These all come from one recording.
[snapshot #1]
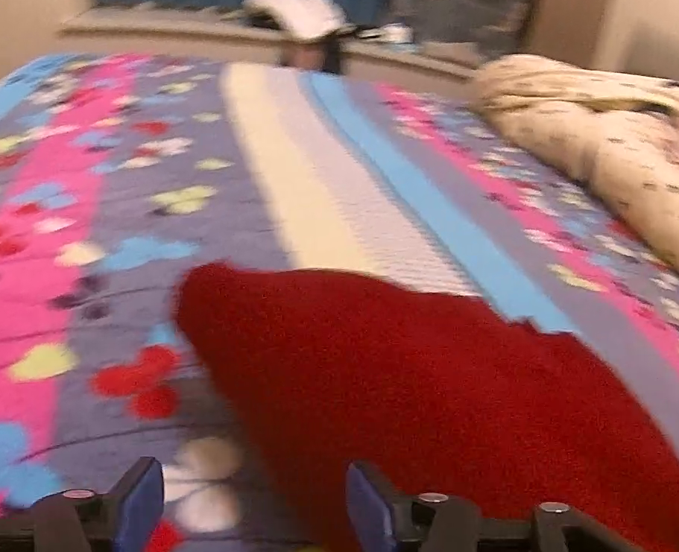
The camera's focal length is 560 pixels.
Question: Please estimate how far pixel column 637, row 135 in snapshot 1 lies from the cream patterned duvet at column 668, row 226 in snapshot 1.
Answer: 29.1 centimetres

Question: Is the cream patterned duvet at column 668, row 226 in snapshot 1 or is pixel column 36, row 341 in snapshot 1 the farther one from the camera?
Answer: The cream patterned duvet at column 668, row 226 in snapshot 1

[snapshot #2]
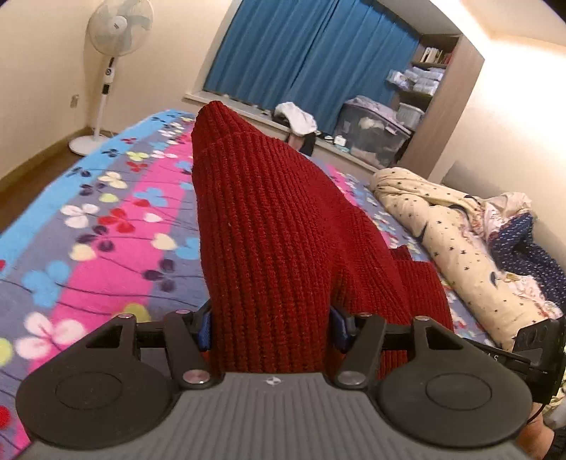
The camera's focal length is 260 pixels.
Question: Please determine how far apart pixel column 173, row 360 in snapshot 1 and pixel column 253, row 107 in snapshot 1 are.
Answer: 80.1 centimetres

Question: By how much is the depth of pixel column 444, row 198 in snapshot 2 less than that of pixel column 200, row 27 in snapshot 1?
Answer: 79.5 centimetres

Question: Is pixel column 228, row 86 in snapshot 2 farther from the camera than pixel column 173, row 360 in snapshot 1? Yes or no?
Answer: Yes

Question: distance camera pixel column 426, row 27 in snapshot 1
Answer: 222.0 centimetres

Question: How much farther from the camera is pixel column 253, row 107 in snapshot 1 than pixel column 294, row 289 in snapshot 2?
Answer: 96.9 centimetres

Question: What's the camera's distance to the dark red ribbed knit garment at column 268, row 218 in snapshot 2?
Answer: 11.5 centimetres

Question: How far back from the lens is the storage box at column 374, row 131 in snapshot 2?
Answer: 203.6 centimetres

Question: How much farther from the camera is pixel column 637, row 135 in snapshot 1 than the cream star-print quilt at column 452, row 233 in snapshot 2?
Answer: 16.5 centimetres

